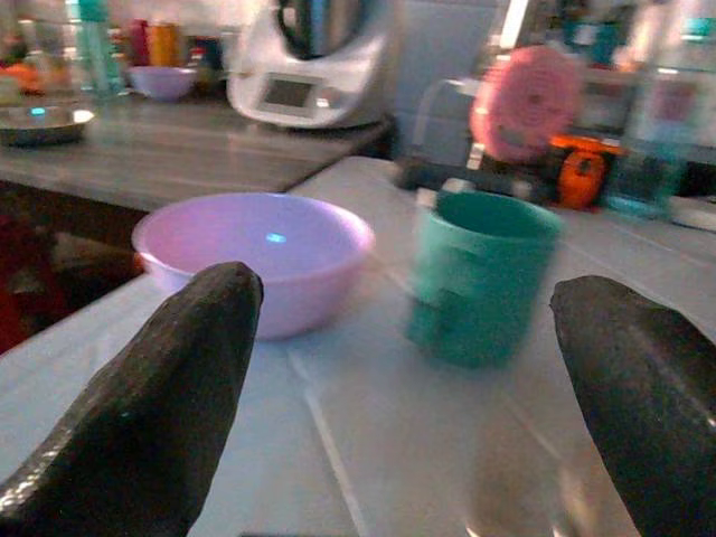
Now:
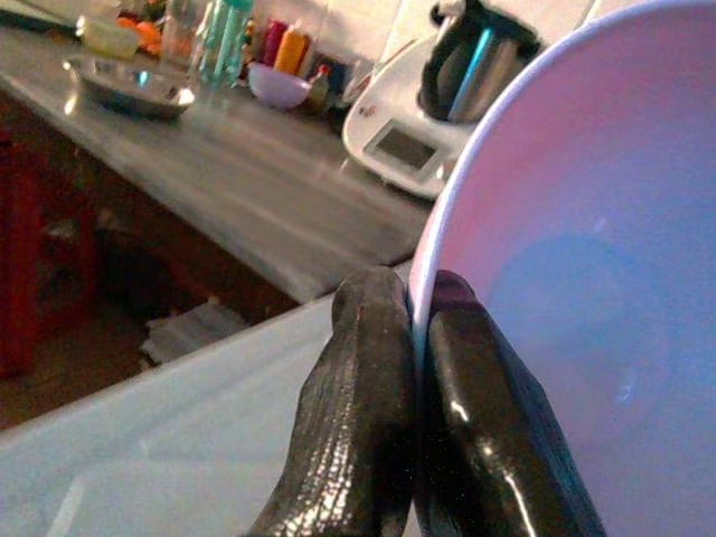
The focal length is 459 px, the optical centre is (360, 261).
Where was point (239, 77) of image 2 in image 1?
[127, 85]
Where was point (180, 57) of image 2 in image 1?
[61, 85]
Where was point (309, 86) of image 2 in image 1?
[191, 70]
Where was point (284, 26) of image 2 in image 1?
[144, 22]
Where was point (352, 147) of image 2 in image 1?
[244, 108]
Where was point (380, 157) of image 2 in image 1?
[269, 108]
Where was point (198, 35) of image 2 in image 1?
[67, 59]
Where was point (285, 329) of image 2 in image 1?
hidden
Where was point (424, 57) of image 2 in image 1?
[274, 10]
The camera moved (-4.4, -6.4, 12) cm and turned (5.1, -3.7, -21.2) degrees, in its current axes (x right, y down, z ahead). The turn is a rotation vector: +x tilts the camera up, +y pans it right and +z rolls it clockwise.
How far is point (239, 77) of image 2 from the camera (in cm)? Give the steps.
Match in image 1: (127, 85)
Lens distortion: small
Corrected for the turn = (127, 85) rotated by (-5.1, 3.7, 21.2) degrees = (236, 71)
Disparity in y = 71 - 77 = -6 px, too small to triangulate
Estimated depth: about 98.6 cm
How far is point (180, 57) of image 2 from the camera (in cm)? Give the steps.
Match in image 1: (61, 85)
Lens distortion: small
Corrected for the turn = (61, 85) rotated by (-5.1, 3.7, 21.2) degrees = (181, 51)
Disparity in y = 51 - 57 = -6 px, too small to triangulate
Estimated depth: about 84.6 cm
